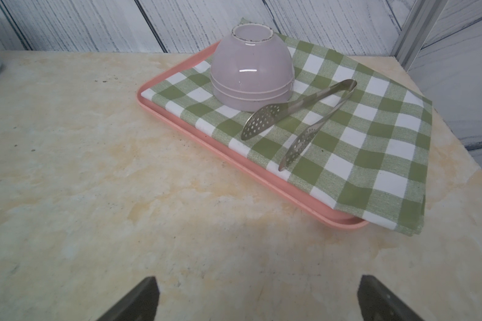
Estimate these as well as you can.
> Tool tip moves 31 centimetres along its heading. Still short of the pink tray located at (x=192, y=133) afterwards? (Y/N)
N
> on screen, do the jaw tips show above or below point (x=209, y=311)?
The jaw tips appear above point (x=209, y=311) in the photo.
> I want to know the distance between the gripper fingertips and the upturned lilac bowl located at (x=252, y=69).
About 17.6 centimetres straight-line.
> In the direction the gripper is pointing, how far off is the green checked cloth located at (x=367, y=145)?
Roughly 13.2 centimetres.
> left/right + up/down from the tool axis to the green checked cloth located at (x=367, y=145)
About 10.7 centimetres to the right and 0.6 centimetres up.
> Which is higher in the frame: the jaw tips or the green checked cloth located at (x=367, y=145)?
In the frame, the green checked cloth located at (x=367, y=145) appears higher than the jaw tips.
